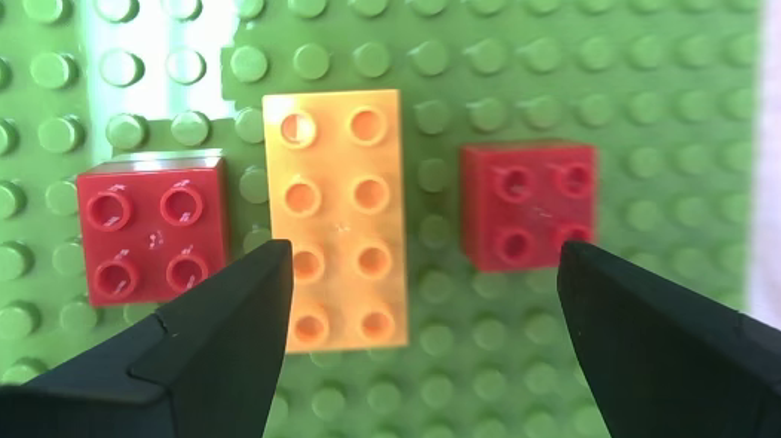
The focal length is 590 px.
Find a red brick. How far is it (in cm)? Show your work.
Location: (152, 229)
Edge pixels: (82, 234), (227, 220)
Size in pixels = √((227 − 82)² + (234 − 220)²) = 146 px
Real size ≈ 3.4 cm
Distance = focal length × real size / size in pixels = 590 × 3.4 / 146 = 13.7 cm
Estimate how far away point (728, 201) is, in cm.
18.5
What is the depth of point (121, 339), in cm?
6.6
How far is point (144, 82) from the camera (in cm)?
15.6
